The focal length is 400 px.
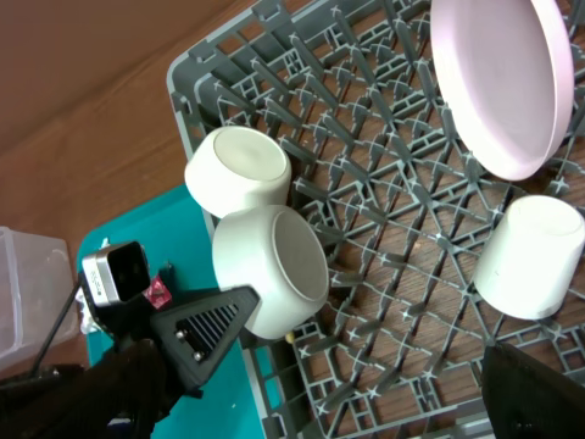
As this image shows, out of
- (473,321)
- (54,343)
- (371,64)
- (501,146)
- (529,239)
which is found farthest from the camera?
(54,343)

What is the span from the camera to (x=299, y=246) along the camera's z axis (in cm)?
32.3

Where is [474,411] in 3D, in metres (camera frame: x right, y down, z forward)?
(0.171, 0.180, 0.358)

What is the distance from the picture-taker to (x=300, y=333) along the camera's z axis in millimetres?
456

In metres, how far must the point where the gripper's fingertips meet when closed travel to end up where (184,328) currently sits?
0.229

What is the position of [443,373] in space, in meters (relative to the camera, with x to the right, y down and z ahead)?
(0.150, 0.154, 0.385)

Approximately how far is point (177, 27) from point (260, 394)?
55.2 cm

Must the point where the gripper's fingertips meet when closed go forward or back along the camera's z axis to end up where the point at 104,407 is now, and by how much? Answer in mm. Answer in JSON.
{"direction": "back", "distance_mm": 21}

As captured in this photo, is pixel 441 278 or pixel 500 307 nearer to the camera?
pixel 500 307

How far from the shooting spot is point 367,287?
1.415ft

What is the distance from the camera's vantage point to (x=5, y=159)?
32.04 inches

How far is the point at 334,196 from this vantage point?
0.464m

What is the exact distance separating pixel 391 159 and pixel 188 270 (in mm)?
314

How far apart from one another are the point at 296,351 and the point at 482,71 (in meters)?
0.343

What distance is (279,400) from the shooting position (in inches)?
15.61

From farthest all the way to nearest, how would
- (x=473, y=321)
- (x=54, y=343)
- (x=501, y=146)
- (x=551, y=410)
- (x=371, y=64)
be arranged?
(x=54, y=343), (x=371, y=64), (x=473, y=321), (x=501, y=146), (x=551, y=410)

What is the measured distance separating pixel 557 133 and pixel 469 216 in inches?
6.01

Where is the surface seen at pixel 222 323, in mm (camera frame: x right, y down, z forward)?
(-51, 77, 298)

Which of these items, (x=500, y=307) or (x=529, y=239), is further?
(x=500, y=307)

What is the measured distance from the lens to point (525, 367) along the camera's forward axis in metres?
0.074

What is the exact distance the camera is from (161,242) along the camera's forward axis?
59.2 centimetres

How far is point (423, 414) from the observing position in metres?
0.381

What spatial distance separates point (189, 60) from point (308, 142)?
0.176 meters

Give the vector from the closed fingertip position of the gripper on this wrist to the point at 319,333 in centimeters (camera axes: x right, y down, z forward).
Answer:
(2.4, 9.2, 34.5)

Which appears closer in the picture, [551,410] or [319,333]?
[551,410]

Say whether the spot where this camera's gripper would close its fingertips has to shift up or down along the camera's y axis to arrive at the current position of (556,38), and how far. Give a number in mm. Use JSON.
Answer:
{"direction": "up", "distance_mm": 138}

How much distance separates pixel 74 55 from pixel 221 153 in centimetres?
40.0
